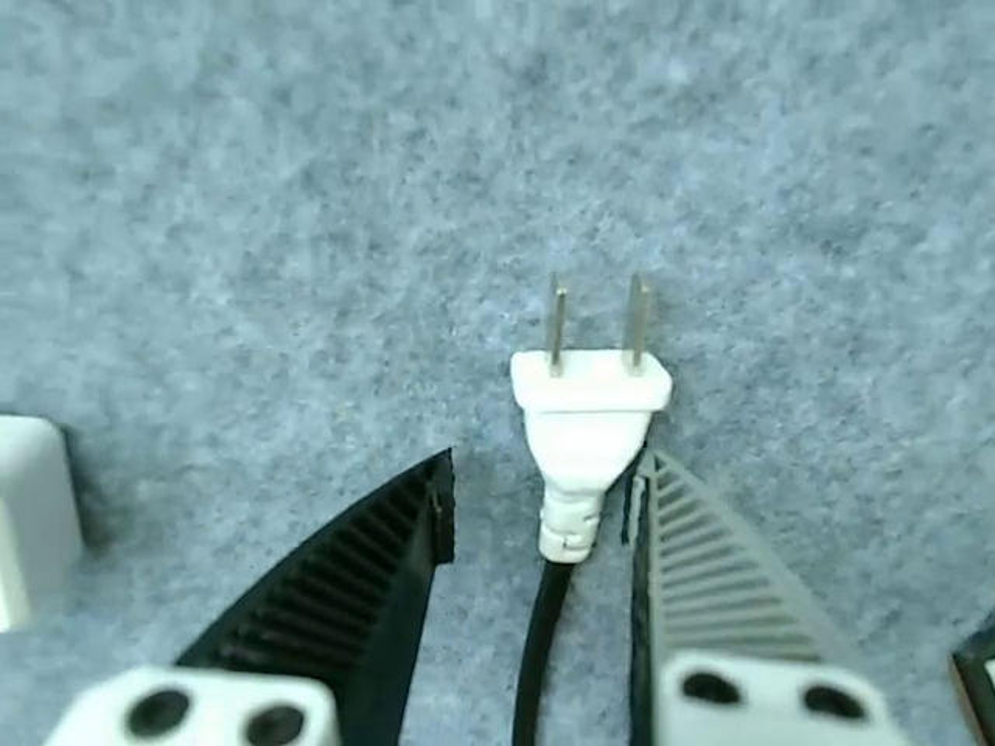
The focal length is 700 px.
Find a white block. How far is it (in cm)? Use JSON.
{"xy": [33, 519], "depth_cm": 10.9}
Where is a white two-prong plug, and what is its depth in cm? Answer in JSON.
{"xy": [588, 409], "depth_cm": 11.1}
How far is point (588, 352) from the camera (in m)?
0.117
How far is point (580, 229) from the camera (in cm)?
10.8
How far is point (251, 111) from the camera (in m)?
0.097
